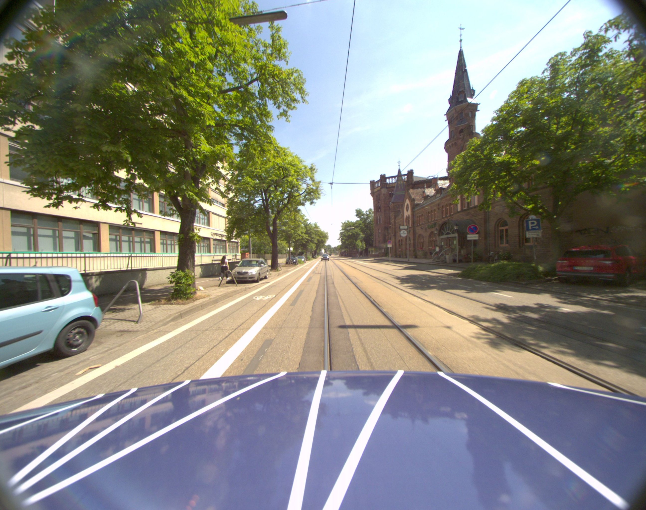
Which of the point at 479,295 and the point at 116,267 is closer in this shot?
the point at 479,295

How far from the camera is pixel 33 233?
1432 centimetres

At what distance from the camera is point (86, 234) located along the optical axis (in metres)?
17.6

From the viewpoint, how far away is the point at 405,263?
2979cm

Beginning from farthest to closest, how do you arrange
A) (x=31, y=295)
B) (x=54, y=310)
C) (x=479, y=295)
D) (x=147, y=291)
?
(x=147, y=291) → (x=479, y=295) → (x=54, y=310) → (x=31, y=295)

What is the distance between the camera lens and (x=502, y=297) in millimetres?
7905

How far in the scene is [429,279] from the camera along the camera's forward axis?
45.7 feet

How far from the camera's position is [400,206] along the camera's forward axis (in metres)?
47.9

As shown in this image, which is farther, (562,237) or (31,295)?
(562,237)

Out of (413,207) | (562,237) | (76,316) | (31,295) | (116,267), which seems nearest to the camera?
(31,295)

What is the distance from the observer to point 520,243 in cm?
1750

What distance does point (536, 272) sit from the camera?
1105cm

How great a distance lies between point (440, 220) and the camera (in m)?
29.4

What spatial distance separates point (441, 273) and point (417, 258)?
20032 millimetres

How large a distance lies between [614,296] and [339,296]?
933 centimetres

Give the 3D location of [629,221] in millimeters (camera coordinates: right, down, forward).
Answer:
(17955, -2105, 13331)

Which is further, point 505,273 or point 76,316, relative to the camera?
point 505,273

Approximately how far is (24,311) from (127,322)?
2939 mm

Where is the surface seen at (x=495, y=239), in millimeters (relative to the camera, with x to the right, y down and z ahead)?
(15126, -1585, 20054)

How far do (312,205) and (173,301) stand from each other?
19.0 m

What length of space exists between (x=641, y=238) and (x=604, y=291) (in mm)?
9498

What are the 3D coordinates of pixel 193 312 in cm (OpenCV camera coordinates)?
(-399, 166, 692)

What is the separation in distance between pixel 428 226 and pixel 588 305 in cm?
2747
